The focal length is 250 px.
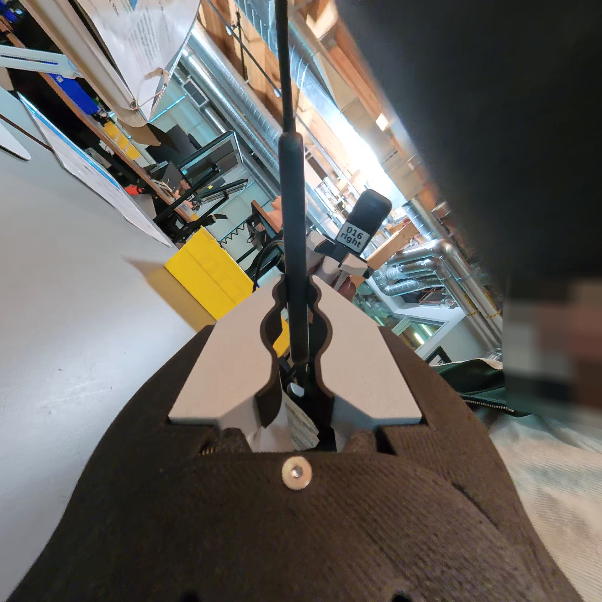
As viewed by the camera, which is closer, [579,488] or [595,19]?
[595,19]

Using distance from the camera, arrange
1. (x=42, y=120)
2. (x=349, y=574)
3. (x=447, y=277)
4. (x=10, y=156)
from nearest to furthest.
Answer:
(x=349, y=574) < (x=10, y=156) < (x=42, y=120) < (x=447, y=277)

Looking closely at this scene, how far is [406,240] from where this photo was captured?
327.6 cm

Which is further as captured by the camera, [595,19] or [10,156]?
[10,156]

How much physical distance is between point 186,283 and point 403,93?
485mm

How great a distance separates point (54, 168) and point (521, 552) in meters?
0.557

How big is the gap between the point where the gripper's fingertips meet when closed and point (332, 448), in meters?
0.350

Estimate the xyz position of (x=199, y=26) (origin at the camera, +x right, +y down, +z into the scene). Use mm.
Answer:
(-1792, -4835, 4449)

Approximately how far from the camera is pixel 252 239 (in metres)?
2.442

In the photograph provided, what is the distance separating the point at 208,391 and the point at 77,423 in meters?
0.103

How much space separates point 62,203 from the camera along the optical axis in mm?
298

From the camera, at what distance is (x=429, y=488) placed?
4.8 centimetres

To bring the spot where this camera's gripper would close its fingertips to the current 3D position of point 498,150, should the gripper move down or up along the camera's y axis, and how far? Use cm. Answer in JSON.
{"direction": "up", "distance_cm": 1.6}

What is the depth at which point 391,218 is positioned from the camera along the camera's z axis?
3.145m

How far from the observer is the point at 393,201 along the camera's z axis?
2.866m

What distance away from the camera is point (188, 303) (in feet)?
1.413

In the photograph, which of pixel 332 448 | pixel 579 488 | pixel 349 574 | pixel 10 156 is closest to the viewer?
pixel 349 574

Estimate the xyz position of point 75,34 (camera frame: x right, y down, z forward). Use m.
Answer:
(-0.199, -0.234, 0.222)

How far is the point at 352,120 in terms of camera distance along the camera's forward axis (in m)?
2.581

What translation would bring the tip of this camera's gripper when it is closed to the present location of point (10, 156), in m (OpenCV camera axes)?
(-0.316, -0.143, 0.122)

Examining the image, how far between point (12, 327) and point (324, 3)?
12.543ft

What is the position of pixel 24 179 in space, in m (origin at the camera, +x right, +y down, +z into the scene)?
(-0.286, -0.126, 0.261)

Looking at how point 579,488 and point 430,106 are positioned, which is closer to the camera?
point 430,106

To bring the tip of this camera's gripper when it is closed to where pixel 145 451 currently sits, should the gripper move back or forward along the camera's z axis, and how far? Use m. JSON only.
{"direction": "back", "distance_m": 0.095}

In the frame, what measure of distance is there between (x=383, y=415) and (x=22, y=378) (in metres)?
0.158

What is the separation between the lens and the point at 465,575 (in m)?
0.039
